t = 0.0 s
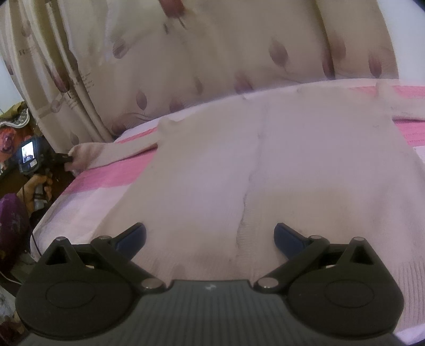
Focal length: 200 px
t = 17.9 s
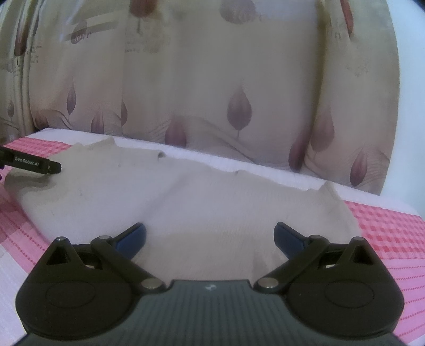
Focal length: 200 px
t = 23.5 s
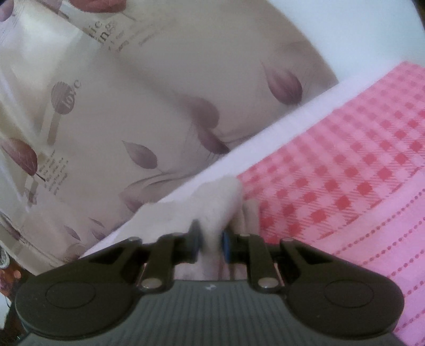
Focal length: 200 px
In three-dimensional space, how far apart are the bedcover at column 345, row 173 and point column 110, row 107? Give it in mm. 393 millimeters
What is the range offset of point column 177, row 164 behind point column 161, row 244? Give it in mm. 323 millimeters
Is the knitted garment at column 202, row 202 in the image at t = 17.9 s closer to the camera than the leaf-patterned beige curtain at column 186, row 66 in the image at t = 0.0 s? yes
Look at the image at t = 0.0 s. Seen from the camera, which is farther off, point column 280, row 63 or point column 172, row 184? point column 280, row 63
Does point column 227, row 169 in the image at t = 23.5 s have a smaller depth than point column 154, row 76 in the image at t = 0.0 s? yes
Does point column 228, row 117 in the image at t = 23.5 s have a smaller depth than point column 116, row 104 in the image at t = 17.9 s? yes
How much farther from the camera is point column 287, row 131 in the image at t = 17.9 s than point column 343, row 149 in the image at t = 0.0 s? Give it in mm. 174 millimeters
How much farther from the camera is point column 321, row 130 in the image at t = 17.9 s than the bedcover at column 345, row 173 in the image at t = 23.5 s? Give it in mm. 173 millimeters
